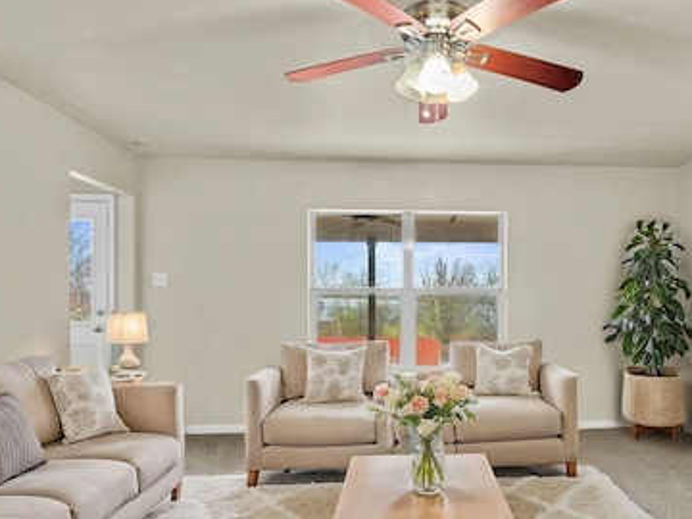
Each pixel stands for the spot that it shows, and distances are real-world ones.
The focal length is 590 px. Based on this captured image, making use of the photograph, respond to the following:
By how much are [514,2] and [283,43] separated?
1444 millimetres

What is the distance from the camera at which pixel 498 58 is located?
239 centimetres

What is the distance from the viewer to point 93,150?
16.1 ft

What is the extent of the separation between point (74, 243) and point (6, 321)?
73.7 inches

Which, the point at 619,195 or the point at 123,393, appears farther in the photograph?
the point at 619,195

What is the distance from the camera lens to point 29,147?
4.14m

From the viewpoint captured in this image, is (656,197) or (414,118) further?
(656,197)

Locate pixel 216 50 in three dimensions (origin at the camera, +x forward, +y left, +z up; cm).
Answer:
(324, 63, 106)

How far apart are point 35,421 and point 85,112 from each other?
2144 mm

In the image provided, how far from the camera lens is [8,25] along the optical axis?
3.10 metres

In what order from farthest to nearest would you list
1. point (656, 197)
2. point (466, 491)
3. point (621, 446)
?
point (656, 197) → point (621, 446) → point (466, 491)

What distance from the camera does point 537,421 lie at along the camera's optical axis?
3.81 meters

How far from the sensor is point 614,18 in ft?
8.50

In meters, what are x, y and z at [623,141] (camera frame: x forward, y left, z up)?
(4.58, -2.26, 0.96)

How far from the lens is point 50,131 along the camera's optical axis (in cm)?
437

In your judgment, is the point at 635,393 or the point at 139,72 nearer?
the point at 139,72

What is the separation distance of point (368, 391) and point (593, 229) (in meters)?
2.71

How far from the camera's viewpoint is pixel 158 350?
219 inches

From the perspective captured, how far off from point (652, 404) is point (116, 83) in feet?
15.0

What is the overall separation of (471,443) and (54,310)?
117 inches

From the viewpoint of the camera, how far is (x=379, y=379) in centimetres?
454

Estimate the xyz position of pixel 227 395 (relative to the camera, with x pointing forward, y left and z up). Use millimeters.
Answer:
(5524, 1039, -1243)

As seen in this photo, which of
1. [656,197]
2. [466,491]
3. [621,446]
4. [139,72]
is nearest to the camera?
[466,491]
